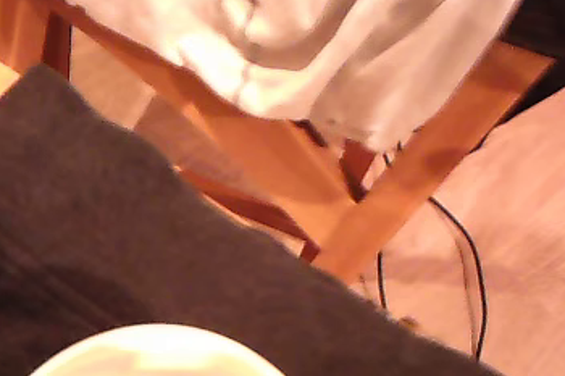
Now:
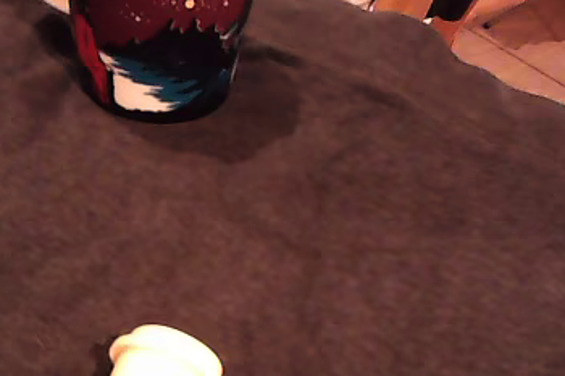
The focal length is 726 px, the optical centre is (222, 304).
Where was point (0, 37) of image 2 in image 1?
out of view
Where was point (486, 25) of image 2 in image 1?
out of view
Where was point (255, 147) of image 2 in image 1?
out of view
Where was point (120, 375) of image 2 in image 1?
out of view
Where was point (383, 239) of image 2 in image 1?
out of view
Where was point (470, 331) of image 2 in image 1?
out of view
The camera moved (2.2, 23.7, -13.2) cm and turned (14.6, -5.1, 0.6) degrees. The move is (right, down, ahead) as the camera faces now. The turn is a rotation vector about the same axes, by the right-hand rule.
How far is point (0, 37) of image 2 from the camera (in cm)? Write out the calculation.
Same point in image 1: out of view, so can't triangulate
Estimated depth ≈ 33.3 cm
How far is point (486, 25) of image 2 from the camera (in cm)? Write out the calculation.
Same point in image 1: out of view, so can't triangulate
Estimated depth ≈ 194.3 cm
